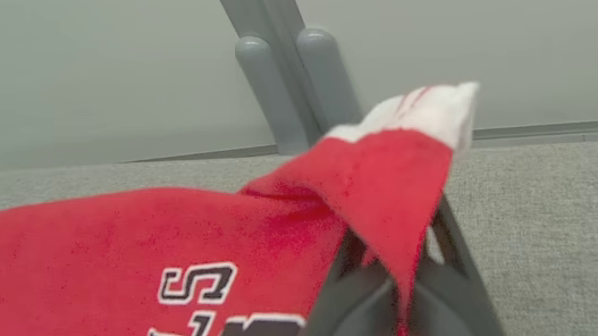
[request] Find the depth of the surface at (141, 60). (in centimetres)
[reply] 62.7 cm
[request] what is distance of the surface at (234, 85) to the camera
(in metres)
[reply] 0.626 m
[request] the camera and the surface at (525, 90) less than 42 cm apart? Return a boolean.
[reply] false
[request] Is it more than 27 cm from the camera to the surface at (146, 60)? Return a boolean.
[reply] true
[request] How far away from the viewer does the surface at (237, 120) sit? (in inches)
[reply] 26.3 in
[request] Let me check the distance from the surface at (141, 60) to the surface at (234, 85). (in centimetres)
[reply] 10.2 cm
